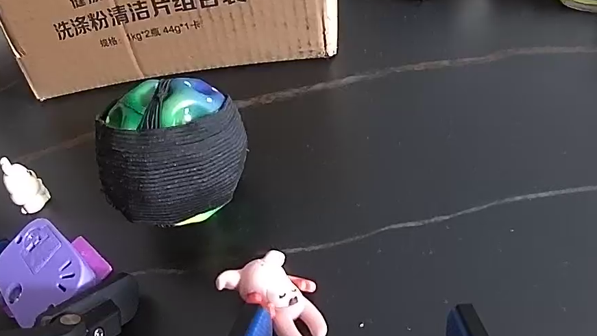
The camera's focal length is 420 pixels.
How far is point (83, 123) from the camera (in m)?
0.230
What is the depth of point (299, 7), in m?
0.222
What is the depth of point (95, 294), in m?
0.122
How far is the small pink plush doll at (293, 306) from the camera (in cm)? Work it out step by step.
Physical size ≈ 3.6 cm
Edges: (244, 266), (326, 334)
Size in the image = √((326 − 244)² + (334 − 266)²) = 107 px
Distance = focal length × physical size ÷ size in the image = 420 × 3.6 ÷ 107 = 14.1 cm
